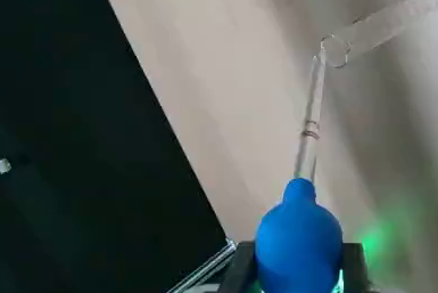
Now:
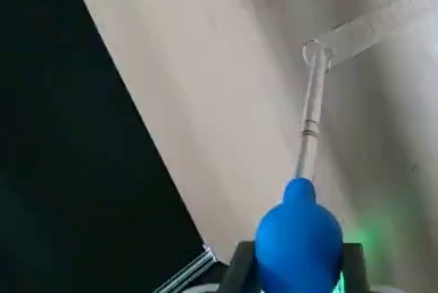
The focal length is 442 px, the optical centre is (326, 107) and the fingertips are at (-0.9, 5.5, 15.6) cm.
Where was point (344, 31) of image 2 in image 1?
[359, 26]
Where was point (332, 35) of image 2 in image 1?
[349, 31]
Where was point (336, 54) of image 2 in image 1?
[352, 49]
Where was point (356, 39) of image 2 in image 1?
[372, 34]
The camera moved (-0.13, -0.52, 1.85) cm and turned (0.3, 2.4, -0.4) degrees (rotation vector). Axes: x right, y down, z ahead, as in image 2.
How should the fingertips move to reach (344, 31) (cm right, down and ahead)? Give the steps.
Same point in image 1: (359, 26)
Lens distortion: small
With the camera's turn undone = (359, 26) rotated by (-0.3, -2.4, 0.4) degrees = (341, 29)
Parallax in x = 341 - 344 = -3 px, too small to triangulate
Estimated depth ≈ 36.6 cm
Right of the camera = (x - centre x) × depth / focal length = (344 - 326) × 36.6 / 442 = 1.5 cm
Down from the camera = (y - centre y) × depth / focal length = (31 - 107) × 36.6 / 442 = -6.3 cm
From the fingertips = (right, down, depth) - fingertips = (1.5, -6.3, 36.6) - (-0.9, 5.5, 15.6) = (2.4, -11.8, 21.0) cm
Between the fingers? no
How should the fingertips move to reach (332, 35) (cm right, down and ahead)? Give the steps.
Same point in image 1: (349, 31)
Lens distortion: small
With the camera's turn undone = (349, 31) rotated by (-0.3, -2.4, 0.4) degrees = (331, 34)
Parallax in x = 331 - 332 = -1 px, too small to triangulate
Estimated depth ≈ 36.1 cm
Right of the camera = (x - centre x) × depth / focal length = (332 - 326) × 36.1 / 442 = 0.5 cm
Down from the camera = (y - centre y) × depth / focal length = (35 - 107) × 36.1 / 442 = -5.9 cm
From the fingertips = (right, down, depth) - fingertips = (0.5, -5.9, 36.1) - (-0.9, 5.5, 15.6) = (1.4, -11.4, 20.5) cm
Between the fingers? no
